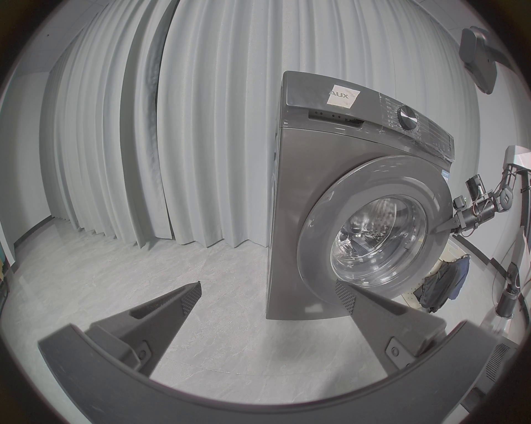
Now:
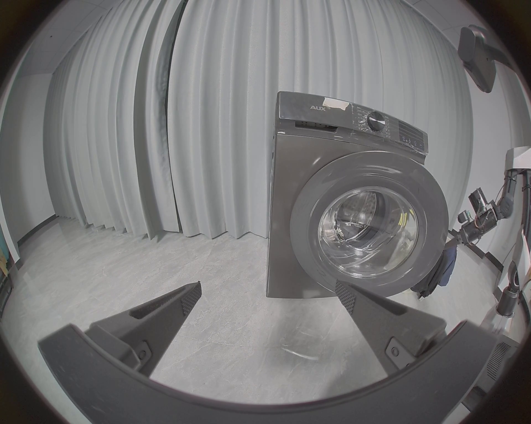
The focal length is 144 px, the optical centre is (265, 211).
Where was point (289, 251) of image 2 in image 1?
[294, 275]
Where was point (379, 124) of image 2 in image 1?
[411, 122]
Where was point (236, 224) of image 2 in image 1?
[233, 231]
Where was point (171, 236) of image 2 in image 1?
[163, 243]
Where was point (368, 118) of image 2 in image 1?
[399, 114]
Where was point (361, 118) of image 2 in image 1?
[391, 112]
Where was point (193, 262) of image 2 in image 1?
[186, 275]
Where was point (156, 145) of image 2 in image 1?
[145, 144]
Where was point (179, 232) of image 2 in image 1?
[172, 239]
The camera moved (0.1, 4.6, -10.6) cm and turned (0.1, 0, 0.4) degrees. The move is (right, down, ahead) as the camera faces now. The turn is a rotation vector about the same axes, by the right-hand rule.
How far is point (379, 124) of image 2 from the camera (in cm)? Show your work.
Same point in image 1: (411, 122)
Lens distortion: too large to triangulate
Depth ~ 30.9 cm
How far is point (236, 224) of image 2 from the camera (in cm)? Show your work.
Same point in image 1: (233, 231)
Lens distortion: small
With the camera's turn undone = (233, 231) rotated by (-0.1, 0, -0.4) degrees = (233, 231)
Disparity in y = 231 - 224 = 7 px, too small to triangulate
Depth ~ 106.4 cm
